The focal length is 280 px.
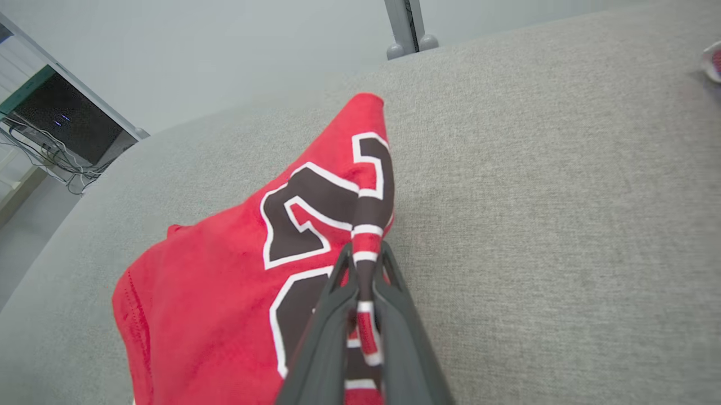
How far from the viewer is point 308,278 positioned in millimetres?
111

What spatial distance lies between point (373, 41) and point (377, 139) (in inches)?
24.56

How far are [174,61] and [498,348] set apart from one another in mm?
959

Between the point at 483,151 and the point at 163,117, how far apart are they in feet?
3.58

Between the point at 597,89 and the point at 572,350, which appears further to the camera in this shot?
the point at 597,89

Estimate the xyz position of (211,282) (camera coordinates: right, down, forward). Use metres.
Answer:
(-0.073, 0.029, 0.137)

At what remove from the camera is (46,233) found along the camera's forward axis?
150.0 cm

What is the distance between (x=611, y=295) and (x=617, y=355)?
2.6 centimetres

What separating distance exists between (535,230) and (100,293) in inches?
14.76

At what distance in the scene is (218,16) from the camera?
2.021 feet

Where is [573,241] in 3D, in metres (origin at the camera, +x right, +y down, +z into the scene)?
(0.106, 0.009, 0.136)

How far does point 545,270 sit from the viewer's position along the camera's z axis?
5.26 inches

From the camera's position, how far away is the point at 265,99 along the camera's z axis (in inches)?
15.54

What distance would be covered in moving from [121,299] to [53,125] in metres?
2.09

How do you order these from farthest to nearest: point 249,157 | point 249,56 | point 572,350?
point 249,56 → point 249,157 → point 572,350

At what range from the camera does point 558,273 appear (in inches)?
5.17

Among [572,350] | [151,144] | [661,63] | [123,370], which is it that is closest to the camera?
[572,350]

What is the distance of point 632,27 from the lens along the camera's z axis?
0.694 feet

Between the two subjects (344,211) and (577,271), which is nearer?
(344,211)

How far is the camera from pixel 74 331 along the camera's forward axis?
0.26 metres

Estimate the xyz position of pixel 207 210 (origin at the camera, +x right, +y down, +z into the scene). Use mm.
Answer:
(-147, -13, 268)

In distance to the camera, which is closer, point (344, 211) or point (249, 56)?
point (344, 211)

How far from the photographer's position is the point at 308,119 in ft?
0.98
